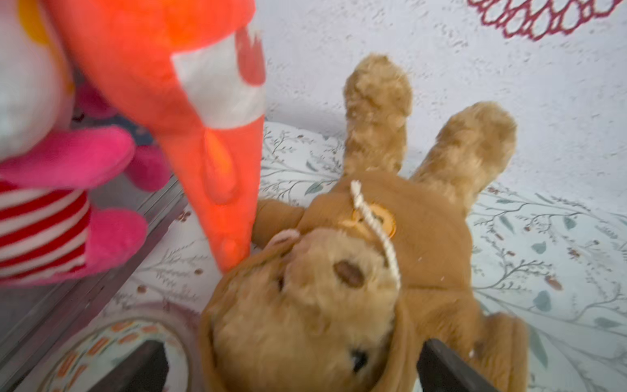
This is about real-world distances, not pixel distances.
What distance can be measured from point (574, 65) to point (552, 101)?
41 mm

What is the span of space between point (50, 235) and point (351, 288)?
0.511 feet

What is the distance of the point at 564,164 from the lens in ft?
1.343

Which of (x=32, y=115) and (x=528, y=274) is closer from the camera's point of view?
(x=32, y=115)

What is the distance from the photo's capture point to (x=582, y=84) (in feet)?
1.174

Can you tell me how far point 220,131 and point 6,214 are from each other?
103 mm

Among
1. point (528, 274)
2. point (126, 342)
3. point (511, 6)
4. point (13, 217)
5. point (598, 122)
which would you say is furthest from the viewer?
point (598, 122)

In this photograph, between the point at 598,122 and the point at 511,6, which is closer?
the point at 511,6

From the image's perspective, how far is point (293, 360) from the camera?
104 millimetres

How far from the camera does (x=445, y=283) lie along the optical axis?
0.159 meters

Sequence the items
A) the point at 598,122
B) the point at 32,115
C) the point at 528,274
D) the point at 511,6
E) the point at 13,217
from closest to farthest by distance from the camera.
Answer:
the point at 32,115
the point at 13,217
the point at 528,274
the point at 511,6
the point at 598,122

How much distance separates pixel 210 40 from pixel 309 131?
0.350 meters

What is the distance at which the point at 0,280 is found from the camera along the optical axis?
5.24 inches

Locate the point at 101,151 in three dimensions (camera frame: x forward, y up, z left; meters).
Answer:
(0.127, 0.020, 0.103)

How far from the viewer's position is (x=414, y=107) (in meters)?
0.410

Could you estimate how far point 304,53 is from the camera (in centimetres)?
40.6

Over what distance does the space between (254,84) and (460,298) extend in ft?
0.516

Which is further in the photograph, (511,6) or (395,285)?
(511,6)

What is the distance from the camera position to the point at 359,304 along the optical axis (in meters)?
0.115

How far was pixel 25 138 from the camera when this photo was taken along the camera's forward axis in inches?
3.80

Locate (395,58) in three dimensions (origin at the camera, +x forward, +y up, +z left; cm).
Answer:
(38.5, 17.8, -11.2)

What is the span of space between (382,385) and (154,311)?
0.516ft

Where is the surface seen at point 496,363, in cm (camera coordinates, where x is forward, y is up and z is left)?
(12.6, -7.1, -8.2)
